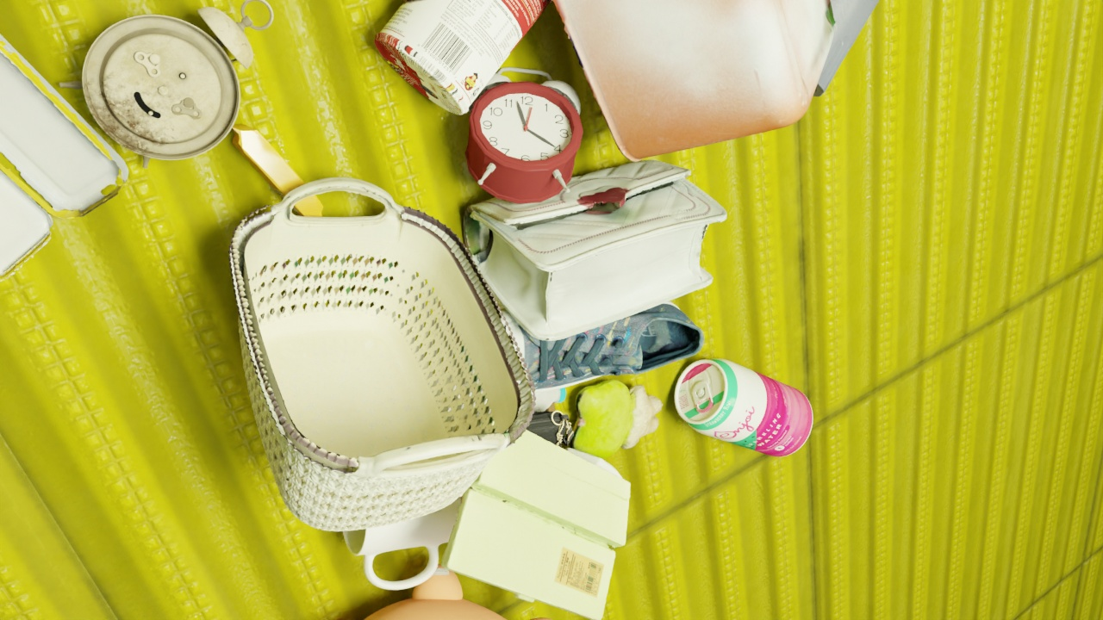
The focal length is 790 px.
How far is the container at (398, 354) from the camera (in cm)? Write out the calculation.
Edge pixels: (314, 180), (434, 513)
Physical size ≈ 25.9 cm
Size in pixels = √((434 - 314)² + (513 - 180)²) = 354 px
Distance from the camera = focal length × physical size / size in pixels = 790 × 25.9 / 354 = 57.8 cm
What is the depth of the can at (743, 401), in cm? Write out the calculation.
Edge pixels: (675, 384), (811, 429)
Physical size ≈ 16.8 cm
Size in pixels = √((811 - 675)² + (429 - 384)²) = 143 px
Distance from the camera = focal length × physical size / size in pixels = 790 × 16.8 / 143 = 92.8 cm
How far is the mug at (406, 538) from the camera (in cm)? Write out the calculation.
Edge pixels: (344, 538), (460, 504)
Physical size ≈ 11.3 cm
Size in pixels = √((460 - 344)² + (538 - 504)²) = 121 px
Distance from the camera = focal length × physical size / size in pixels = 790 × 11.3 / 121 = 73.8 cm
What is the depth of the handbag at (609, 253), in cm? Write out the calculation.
Edge pixels: (482, 275), (726, 210)
Physical size ≈ 22.4 cm
Size in pixels = √((726 - 482)² + (275 - 210)²) = 253 px
Distance from the camera = focal length × physical size / size in pixels = 790 × 22.4 / 253 = 69.9 cm
